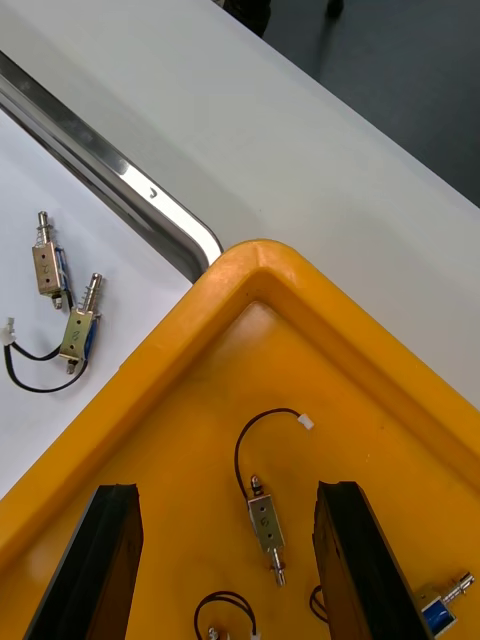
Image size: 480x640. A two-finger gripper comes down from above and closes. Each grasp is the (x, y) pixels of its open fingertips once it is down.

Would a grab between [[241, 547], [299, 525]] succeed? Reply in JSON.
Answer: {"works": true}

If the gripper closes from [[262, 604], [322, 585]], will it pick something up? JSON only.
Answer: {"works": false, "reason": "misses"}

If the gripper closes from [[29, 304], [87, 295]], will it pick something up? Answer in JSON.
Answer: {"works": false, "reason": "blocked"}

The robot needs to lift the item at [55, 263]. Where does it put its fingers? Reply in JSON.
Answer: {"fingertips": [[23, 267], [79, 253]]}

